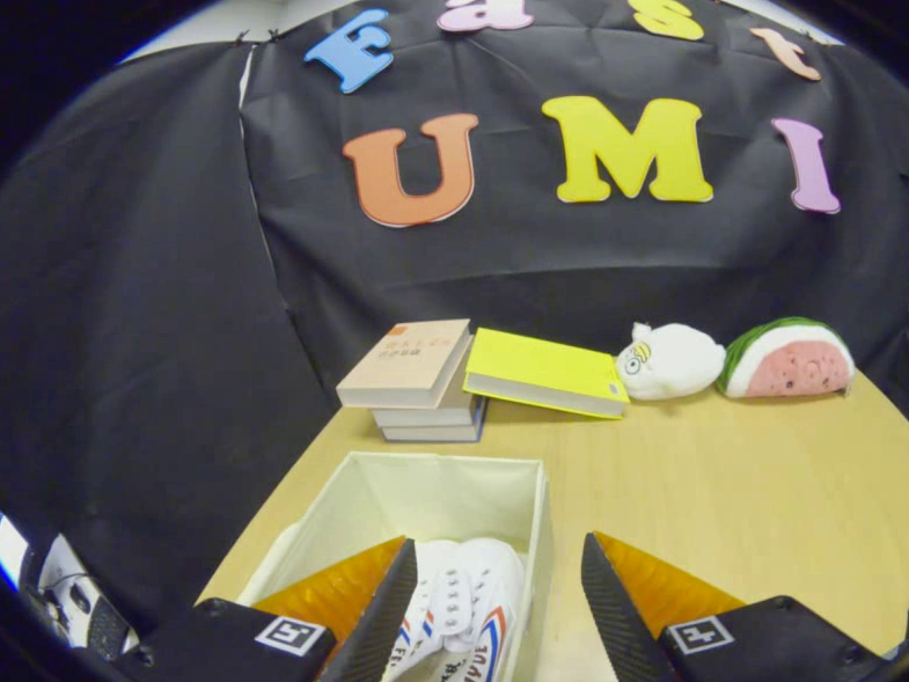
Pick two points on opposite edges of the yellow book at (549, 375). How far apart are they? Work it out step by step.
Real size ≈ 26.0 cm
Endpoints: (468, 359), (625, 391)
Size in the image = √((625 - 468)² + (391 - 359)²) = 160 px
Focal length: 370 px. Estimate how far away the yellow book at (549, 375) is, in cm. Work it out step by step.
Depth = focal length × real size / size in the image = 370 × 26.0 / 160 = 60.1 cm
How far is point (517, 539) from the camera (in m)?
0.367
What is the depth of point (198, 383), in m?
0.652
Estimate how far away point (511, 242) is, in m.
0.771
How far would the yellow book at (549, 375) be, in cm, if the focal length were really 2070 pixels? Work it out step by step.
Depth = focal length × real size / size in the image = 2070 × 26.0 / 160 = 336.4 cm
